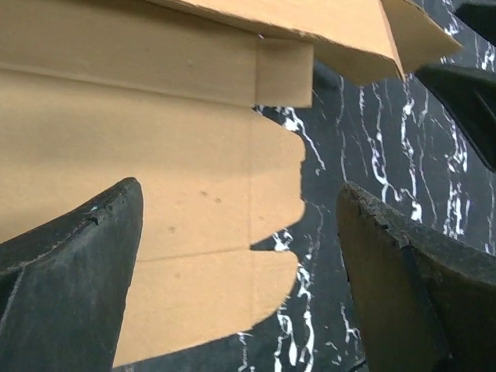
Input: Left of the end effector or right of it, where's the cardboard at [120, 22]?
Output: left
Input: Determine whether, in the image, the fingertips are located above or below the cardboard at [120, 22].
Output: below
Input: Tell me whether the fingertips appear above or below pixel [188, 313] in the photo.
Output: above
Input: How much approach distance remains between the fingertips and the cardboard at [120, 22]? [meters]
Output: 0.111 meters
